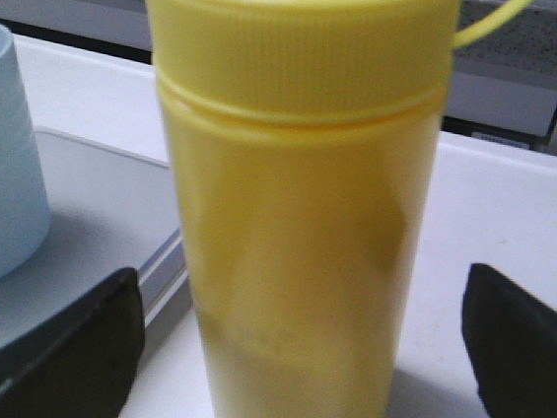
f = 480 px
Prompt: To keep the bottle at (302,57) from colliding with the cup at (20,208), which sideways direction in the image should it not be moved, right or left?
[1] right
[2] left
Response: [2] left

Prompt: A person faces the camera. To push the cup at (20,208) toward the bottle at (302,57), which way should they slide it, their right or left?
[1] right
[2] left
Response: [2] left

